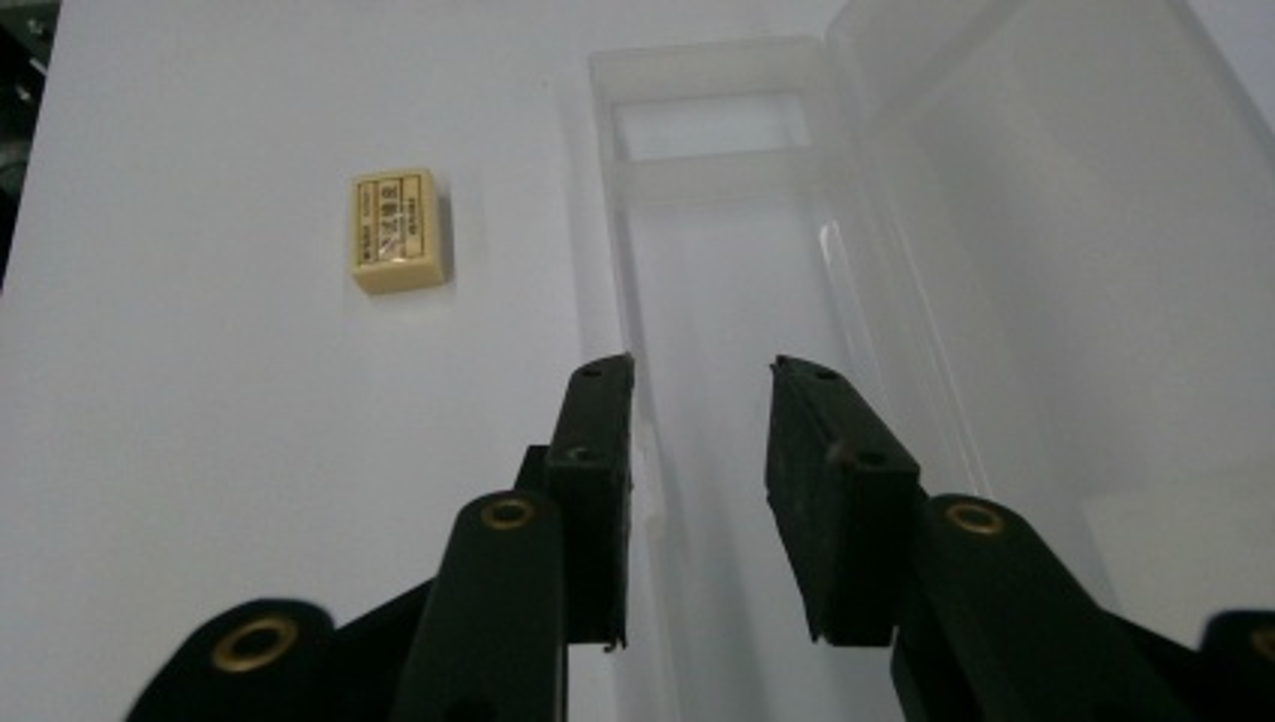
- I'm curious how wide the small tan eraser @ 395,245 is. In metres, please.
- Somewhere near 0.023 metres.
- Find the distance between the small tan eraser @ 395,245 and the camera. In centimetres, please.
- Close to 17.6 centimetres.
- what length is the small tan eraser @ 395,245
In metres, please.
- Maybe 0.035 metres.
